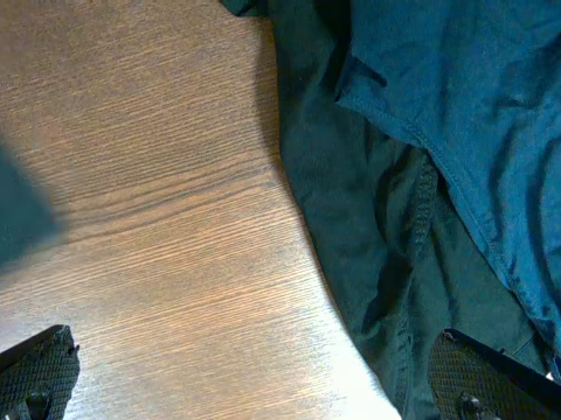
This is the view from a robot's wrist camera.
distance camera to the dark garment at (373, 233): 26.0 cm.
point (353, 399) depth: 32.0 cm.
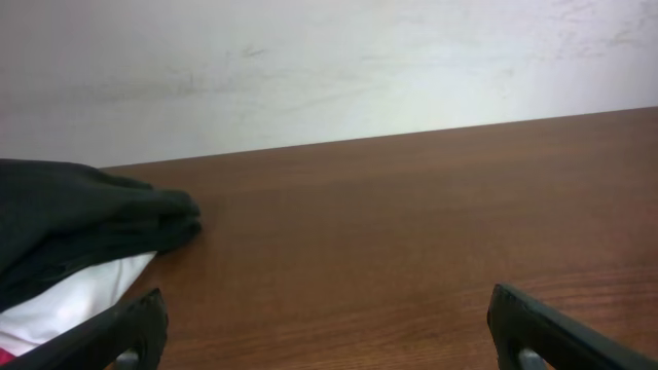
distance camera to the black garment at (72, 221): 27.1 cm.
point (544, 104) depth: 63.4 cm.
